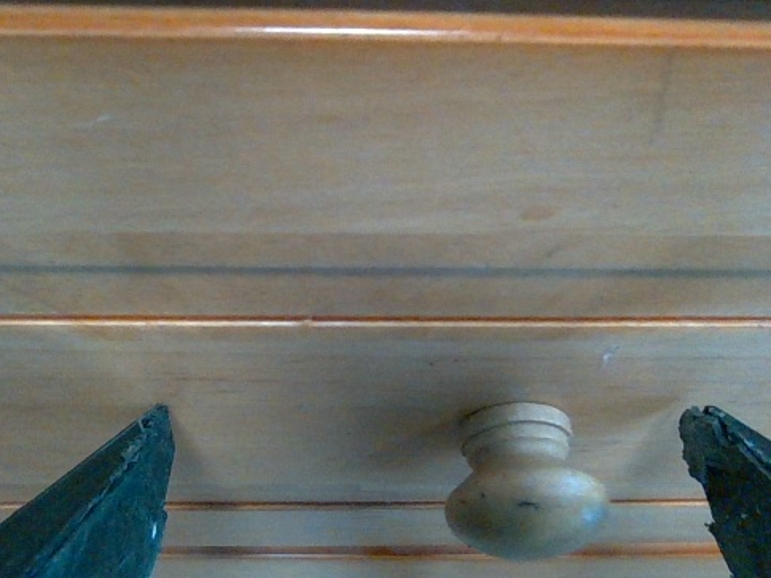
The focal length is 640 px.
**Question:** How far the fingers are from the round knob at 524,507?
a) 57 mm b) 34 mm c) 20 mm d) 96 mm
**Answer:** c) 20 mm

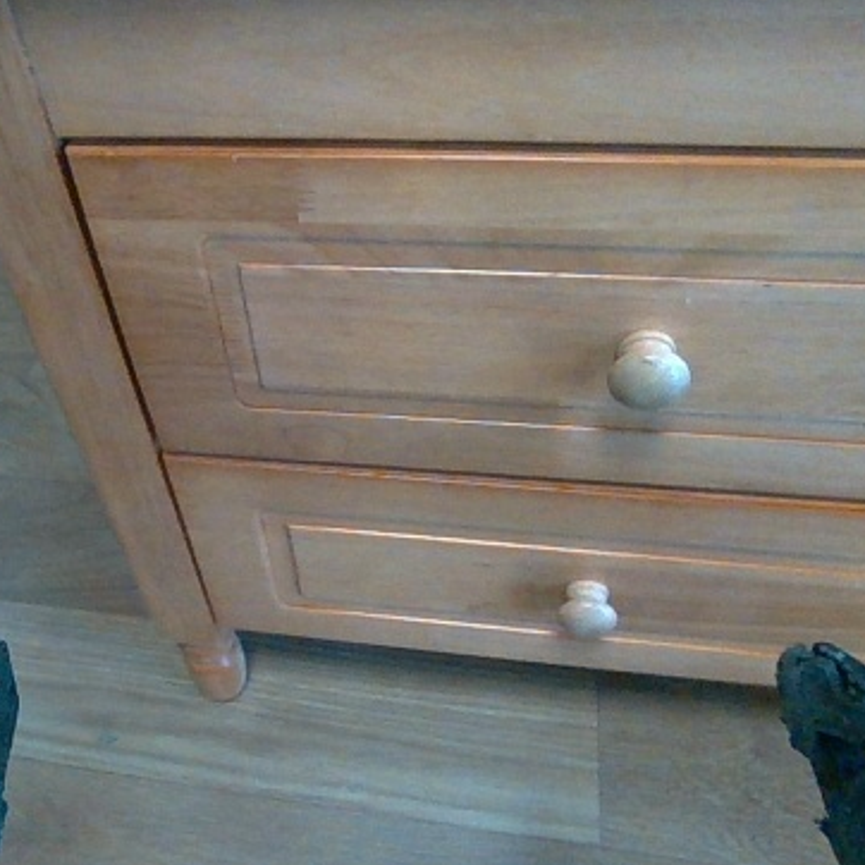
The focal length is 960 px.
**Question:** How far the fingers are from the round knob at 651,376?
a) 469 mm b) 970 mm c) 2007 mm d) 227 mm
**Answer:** d) 227 mm

